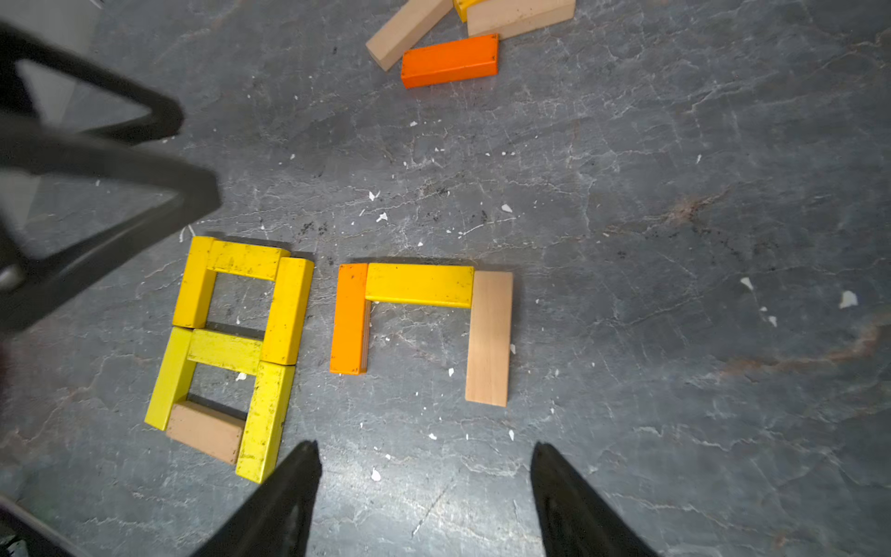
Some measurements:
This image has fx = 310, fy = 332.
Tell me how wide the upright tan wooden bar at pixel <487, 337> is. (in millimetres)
29mm
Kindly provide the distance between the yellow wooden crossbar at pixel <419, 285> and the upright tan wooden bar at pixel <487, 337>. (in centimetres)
Close to 6.6cm.
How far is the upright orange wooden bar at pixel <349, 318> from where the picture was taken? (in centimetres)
I'd say 26.5cm.
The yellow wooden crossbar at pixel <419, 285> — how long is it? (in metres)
I make the yellow wooden crossbar at pixel <419, 285> about 0.090m.
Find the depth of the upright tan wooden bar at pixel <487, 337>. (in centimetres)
Depth: 22.8cm.
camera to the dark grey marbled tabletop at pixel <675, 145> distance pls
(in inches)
The camera is 9.0in from the dark grey marbled tabletop at pixel <675, 145>.
